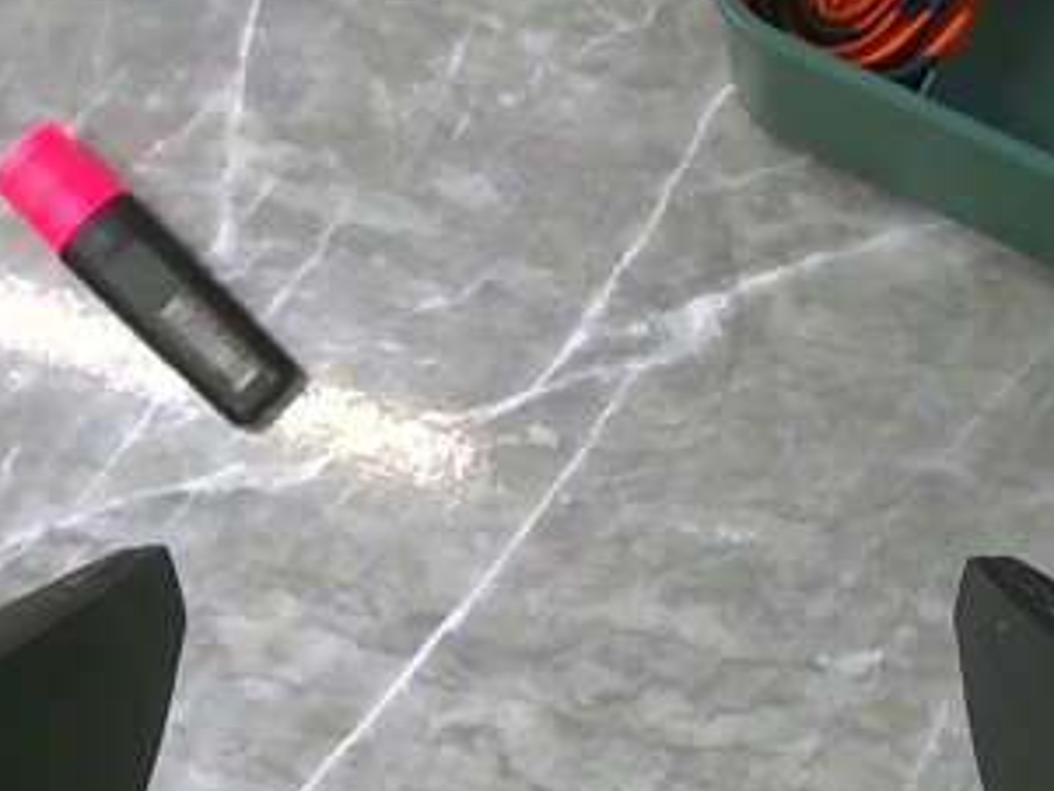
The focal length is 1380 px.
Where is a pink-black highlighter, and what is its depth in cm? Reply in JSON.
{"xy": [78, 208], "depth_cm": 39.0}
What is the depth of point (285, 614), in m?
0.38
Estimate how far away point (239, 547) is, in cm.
38.8
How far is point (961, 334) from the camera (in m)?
0.38
